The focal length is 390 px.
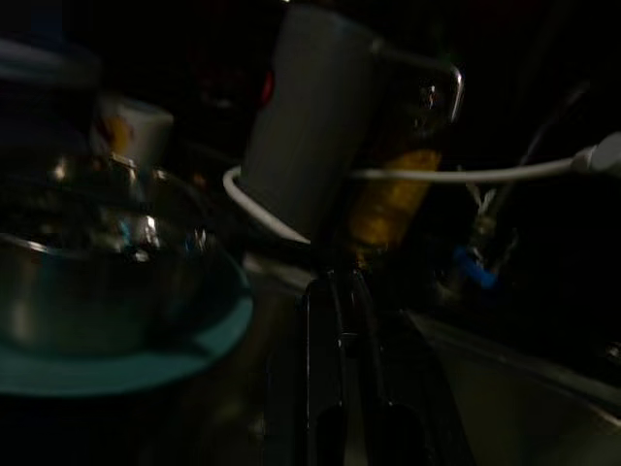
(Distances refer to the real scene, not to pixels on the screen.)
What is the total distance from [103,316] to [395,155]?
361 mm

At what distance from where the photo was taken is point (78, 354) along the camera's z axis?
0.197 meters

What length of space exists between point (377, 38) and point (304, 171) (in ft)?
0.474

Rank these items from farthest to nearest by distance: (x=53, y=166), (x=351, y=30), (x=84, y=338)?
(x=351, y=30) > (x=53, y=166) > (x=84, y=338)

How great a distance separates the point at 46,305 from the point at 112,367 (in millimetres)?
44

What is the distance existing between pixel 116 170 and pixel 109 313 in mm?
132

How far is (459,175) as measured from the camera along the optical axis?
0.392 metres

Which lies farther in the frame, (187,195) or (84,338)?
(187,195)

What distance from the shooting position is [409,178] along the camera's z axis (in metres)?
0.425

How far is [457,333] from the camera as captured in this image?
17.25 inches

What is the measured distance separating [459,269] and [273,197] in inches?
9.35

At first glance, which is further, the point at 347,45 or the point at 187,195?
the point at 347,45

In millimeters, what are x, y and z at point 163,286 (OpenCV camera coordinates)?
(-78, 32, 206)

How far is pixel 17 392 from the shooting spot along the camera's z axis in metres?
0.158

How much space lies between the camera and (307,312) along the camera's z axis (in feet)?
0.276

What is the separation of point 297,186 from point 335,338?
1.105 ft

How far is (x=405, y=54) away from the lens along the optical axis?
0.353 metres

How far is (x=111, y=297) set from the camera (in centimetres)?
18.9

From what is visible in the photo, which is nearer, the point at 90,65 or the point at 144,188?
the point at 144,188

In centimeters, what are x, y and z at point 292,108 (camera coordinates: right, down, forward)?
(-1.8, -11.8, 39.1)

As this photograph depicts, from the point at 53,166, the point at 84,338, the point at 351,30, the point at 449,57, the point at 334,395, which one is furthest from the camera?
the point at 449,57

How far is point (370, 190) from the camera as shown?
18.63 inches

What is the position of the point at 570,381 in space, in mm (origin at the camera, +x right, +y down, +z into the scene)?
(294, 176, 441)
